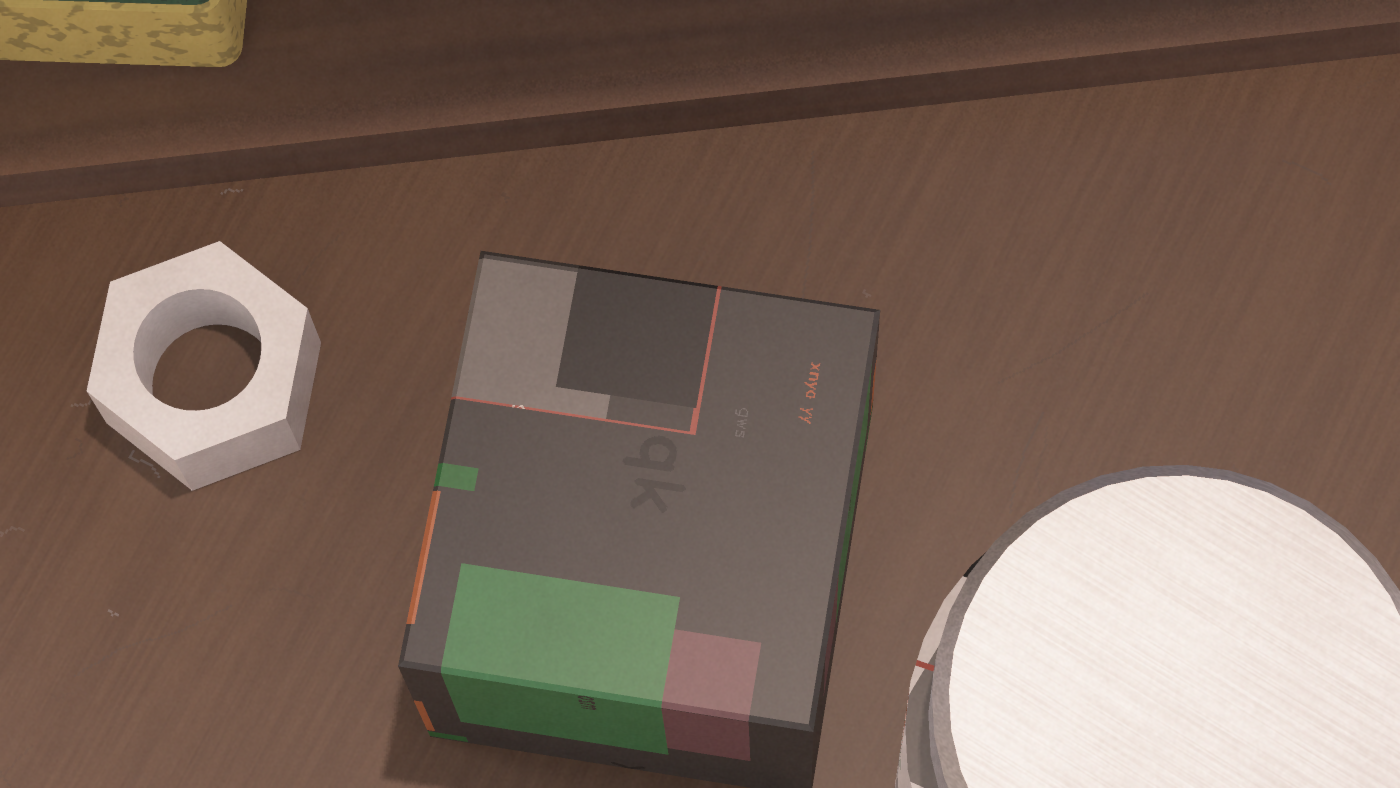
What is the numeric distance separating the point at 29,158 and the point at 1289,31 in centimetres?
20.6

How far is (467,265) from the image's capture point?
1.834 feet

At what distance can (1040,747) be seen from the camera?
0.41 meters

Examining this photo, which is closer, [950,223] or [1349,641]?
[1349,641]

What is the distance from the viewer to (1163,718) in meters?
0.41

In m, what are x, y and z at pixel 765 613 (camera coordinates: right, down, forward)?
(0.009, 0.032, 0.489)

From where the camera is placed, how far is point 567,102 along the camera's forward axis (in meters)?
0.55

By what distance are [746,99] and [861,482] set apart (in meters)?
0.07

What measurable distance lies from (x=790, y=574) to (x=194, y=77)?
0.458 feet

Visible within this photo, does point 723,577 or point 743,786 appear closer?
point 723,577

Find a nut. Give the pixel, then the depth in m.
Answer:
(178,310), 0.547 m

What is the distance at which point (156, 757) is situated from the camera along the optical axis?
21.04 inches

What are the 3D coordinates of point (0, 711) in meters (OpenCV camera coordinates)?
(-0.111, 0.050, 0.537)

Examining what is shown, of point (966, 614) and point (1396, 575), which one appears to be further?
point (1396, 575)

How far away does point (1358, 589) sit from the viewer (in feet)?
1.37

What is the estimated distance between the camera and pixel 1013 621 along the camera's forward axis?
418mm

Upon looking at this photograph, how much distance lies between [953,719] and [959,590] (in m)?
0.03

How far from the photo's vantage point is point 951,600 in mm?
439
